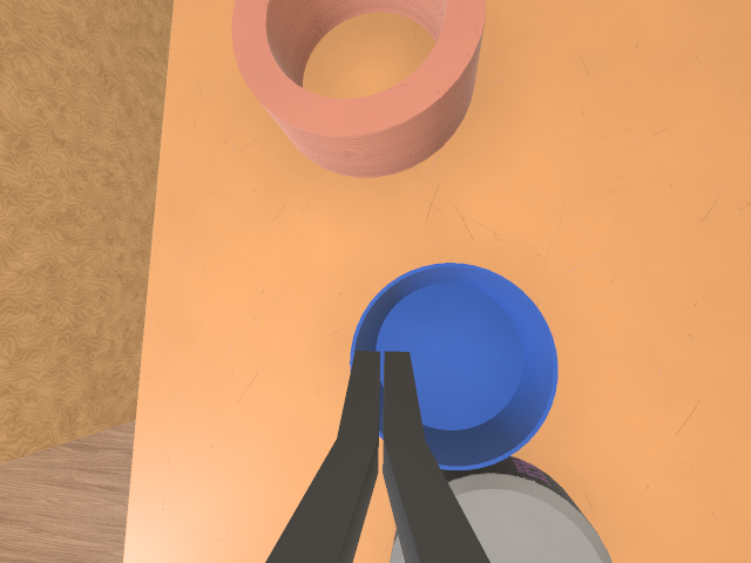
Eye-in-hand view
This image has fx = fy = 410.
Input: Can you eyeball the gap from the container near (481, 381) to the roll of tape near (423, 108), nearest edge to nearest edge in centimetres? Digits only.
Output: 5.6
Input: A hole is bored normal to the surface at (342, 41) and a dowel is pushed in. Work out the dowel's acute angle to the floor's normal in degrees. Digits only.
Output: 0
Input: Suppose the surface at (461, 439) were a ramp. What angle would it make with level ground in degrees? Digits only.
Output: 83
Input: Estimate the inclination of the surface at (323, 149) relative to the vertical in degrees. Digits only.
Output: 0
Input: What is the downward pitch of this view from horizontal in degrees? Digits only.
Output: 80
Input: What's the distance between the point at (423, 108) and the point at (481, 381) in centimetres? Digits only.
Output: 12.1
